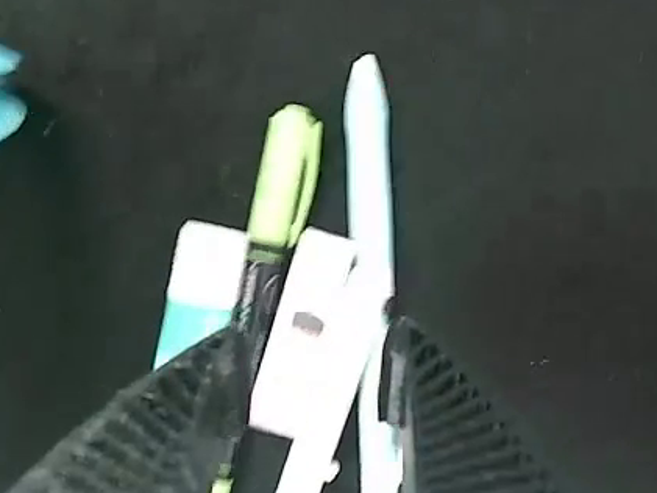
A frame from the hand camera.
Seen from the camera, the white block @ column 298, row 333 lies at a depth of 0.210 m.
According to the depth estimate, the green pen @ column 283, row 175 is 0.213 m from the camera.
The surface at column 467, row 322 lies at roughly 0.226 m from the camera.
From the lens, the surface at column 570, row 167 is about 0.227 m away.
